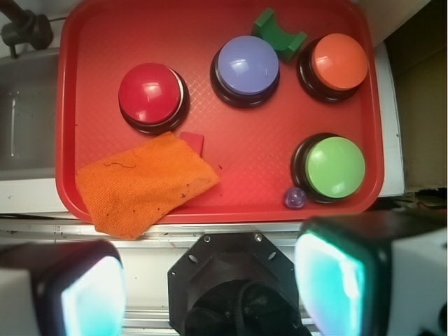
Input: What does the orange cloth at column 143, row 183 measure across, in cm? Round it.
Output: about 9cm
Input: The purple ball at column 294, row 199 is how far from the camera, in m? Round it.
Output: about 0.27m
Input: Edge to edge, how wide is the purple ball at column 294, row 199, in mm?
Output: about 25mm
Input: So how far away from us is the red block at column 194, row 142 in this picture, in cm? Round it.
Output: about 28cm
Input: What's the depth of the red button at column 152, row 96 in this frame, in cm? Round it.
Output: about 26cm
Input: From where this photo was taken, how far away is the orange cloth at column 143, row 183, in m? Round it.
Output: about 0.26m
